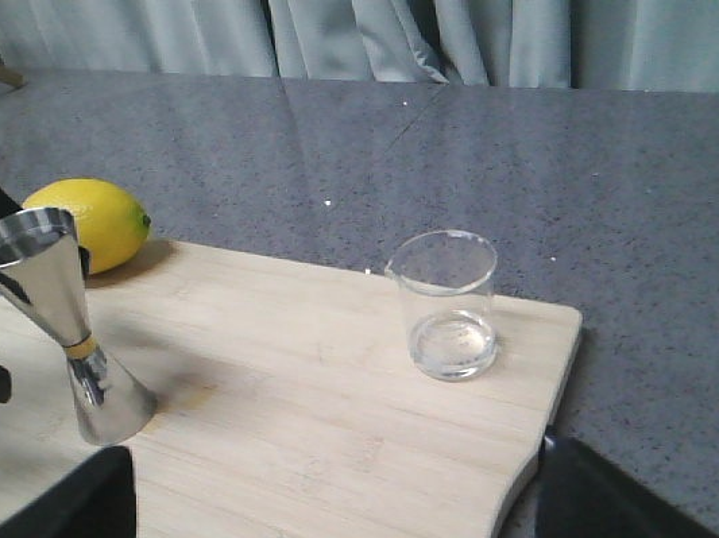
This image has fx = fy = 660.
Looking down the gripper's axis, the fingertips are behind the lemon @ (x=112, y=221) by 32.1 centimeters.
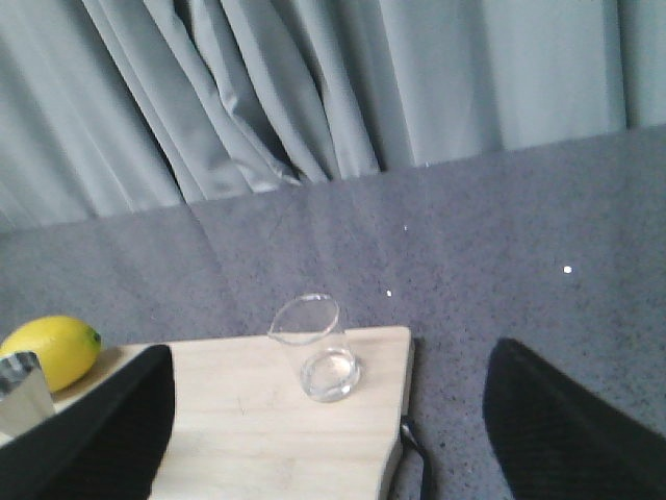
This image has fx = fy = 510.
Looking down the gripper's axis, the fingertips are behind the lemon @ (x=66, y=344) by 28.2 centimeters.
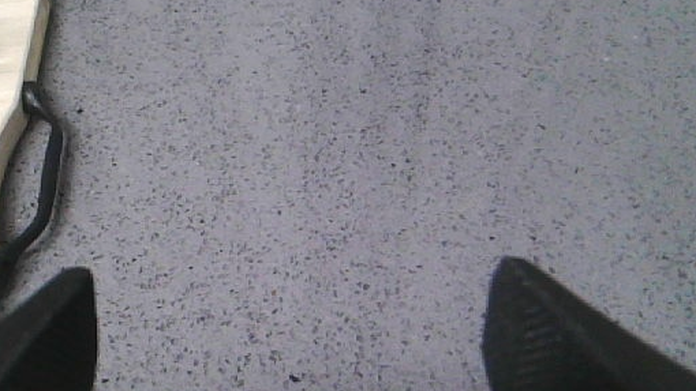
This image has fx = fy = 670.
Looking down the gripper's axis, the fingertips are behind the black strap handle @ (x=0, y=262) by 14.5 centimeters.
